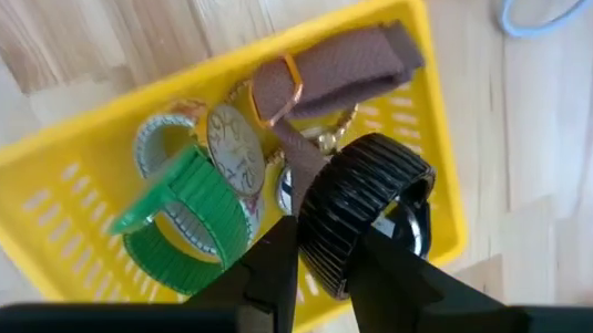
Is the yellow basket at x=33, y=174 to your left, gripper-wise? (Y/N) Y
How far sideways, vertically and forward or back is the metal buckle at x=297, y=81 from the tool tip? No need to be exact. 8 millimeters to the left / 42 millimeters up / 19 millimeters forward
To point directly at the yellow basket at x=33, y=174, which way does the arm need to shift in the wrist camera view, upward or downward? up
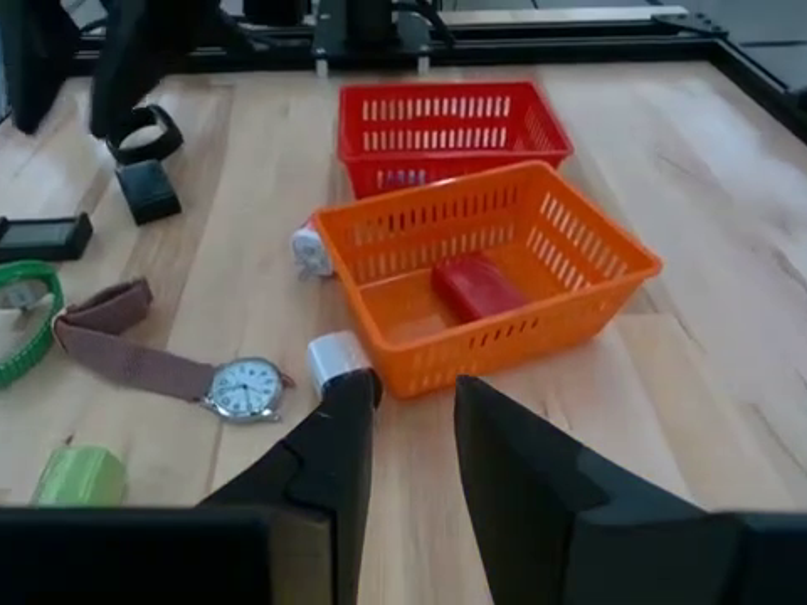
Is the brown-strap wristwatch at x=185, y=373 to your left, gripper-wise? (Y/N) Y
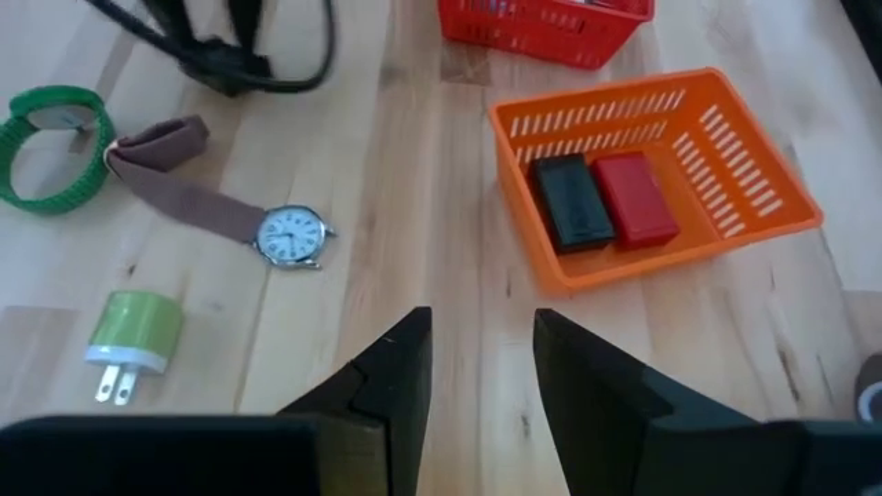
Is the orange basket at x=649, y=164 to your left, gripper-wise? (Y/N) N
